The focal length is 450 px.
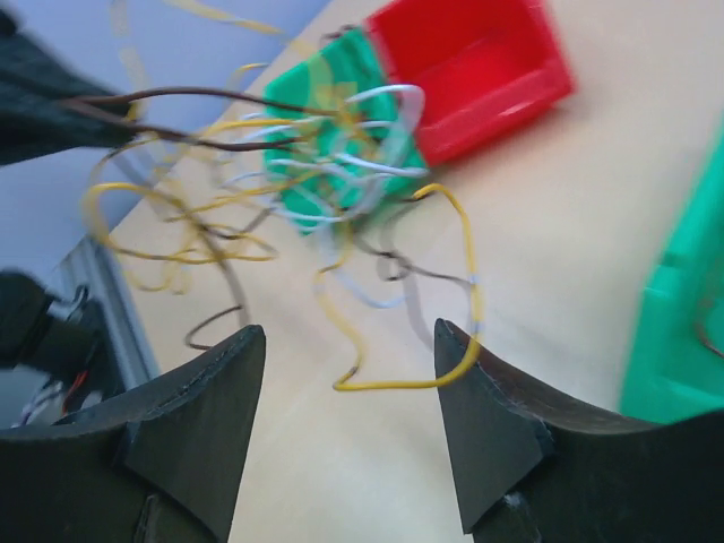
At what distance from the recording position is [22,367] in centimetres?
45.2

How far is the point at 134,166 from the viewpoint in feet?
2.32

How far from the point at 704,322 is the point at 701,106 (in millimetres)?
155

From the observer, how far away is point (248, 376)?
0.412 ft

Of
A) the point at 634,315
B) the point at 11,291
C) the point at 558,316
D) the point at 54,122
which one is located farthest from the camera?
the point at 11,291

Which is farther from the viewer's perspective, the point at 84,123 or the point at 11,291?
the point at 11,291

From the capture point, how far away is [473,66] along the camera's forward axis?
427mm

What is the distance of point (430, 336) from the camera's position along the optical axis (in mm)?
302

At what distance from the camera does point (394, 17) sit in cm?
41.9

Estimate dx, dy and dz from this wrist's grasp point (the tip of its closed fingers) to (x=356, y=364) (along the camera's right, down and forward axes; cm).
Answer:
(0.0, 4.5, 17.2)

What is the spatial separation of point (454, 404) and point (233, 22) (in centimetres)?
74.7

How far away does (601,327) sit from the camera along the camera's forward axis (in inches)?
9.75

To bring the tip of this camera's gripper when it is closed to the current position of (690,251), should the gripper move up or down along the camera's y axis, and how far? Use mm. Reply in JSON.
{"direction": "up", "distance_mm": 28}

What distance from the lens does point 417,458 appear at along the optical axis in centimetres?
26.4

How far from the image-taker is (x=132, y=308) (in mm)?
540

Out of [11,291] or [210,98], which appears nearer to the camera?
[11,291]

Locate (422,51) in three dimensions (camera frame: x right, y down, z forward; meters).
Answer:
(0.058, -0.224, 0.445)

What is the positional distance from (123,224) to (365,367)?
549mm

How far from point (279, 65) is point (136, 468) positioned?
72.4 centimetres

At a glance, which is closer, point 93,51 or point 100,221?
point 93,51

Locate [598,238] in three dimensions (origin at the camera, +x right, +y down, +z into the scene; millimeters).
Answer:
(146, -23, 275)

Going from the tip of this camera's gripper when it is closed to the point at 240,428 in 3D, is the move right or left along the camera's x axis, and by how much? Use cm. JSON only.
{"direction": "left", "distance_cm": 2.8}

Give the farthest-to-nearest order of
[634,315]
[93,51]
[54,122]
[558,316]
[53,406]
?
1. [93,51]
2. [53,406]
3. [558,316]
4. [634,315]
5. [54,122]

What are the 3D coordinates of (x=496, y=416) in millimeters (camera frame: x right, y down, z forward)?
(24, 26, 80)

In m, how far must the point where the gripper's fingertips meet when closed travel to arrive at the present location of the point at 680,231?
0.14

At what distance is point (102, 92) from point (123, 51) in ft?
2.01

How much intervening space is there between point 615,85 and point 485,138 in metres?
0.10
